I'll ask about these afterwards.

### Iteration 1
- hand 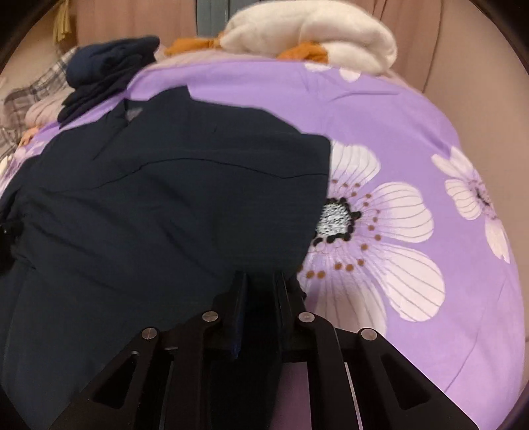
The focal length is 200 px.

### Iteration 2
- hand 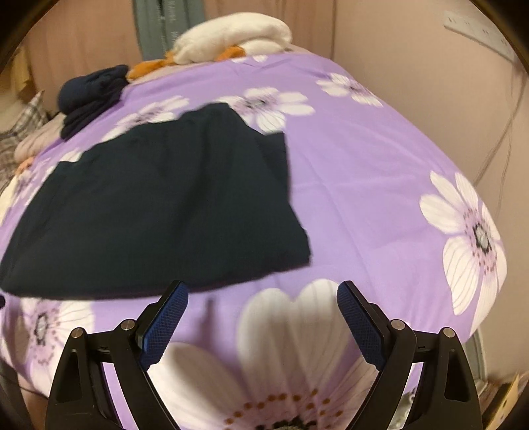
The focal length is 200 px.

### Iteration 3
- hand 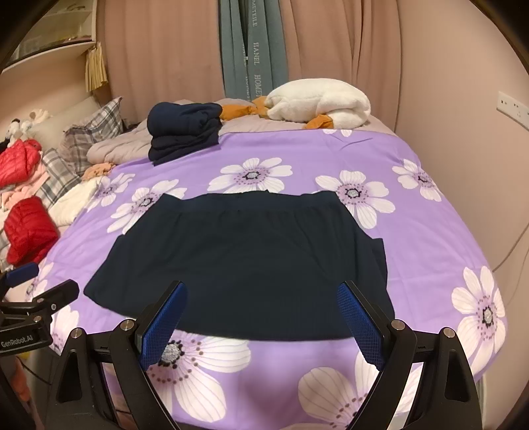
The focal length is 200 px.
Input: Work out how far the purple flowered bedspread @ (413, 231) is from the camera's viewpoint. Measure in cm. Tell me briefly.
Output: 37.7 centimetres.
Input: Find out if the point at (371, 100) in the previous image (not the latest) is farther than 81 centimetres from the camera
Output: no
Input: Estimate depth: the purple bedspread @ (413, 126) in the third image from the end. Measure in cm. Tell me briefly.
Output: That's 28.1 centimetres.
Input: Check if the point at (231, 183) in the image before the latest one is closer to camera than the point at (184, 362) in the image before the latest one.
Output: no
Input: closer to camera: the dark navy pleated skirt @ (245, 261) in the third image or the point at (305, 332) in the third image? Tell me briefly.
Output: Pretty sure it's the point at (305, 332) in the third image.
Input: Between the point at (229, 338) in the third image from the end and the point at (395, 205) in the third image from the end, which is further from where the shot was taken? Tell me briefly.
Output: I'd go with the point at (395, 205) in the third image from the end.
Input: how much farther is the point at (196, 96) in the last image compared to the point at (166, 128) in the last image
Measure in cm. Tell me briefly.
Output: Around 53.5 centimetres, I think.
